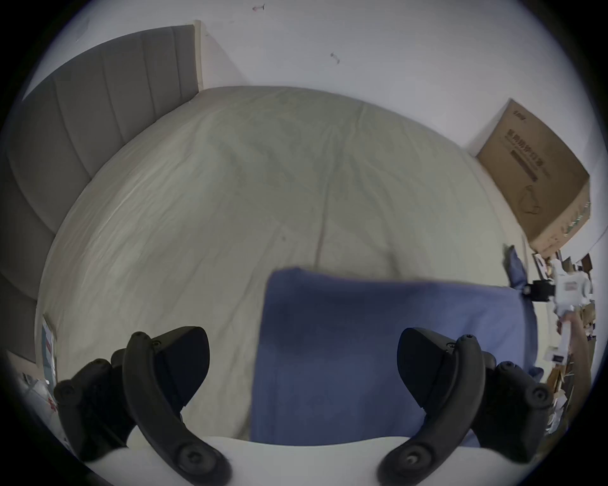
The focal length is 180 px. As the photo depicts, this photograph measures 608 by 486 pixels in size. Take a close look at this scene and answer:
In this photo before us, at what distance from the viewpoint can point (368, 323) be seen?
0.15 metres

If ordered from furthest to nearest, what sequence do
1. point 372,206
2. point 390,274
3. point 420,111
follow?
point 420,111, point 372,206, point 390,274

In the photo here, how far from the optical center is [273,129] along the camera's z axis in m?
0.31

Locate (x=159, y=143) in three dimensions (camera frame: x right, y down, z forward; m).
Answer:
(-0.311, -0.216, 0.264)

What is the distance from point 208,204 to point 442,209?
36.7 centimetres

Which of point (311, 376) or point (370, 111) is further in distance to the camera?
point (370, 111)

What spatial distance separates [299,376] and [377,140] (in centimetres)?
44.6

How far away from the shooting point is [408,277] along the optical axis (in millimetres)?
179

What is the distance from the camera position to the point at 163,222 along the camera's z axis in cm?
17.3

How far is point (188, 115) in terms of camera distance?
0.34 m

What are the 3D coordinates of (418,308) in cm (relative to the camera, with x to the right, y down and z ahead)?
(12.3, 7.0, 16.1)

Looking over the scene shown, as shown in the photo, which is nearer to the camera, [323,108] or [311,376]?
[311,376]

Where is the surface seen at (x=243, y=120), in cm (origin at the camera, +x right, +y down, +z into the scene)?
(-13.4, -27.3, 32.3)

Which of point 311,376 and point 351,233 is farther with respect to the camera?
point 351,233

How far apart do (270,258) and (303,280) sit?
0.123 ft

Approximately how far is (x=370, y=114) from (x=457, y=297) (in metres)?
0.58

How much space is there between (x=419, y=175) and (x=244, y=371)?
0.41m

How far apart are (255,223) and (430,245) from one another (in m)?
0.23

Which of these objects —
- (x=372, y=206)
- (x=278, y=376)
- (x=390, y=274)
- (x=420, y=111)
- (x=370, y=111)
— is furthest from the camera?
(x=420, y=111)

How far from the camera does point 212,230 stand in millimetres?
177

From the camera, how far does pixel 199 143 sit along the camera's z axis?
10.35 inches

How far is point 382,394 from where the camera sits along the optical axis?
116 mm

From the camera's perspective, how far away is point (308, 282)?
0.534 ft
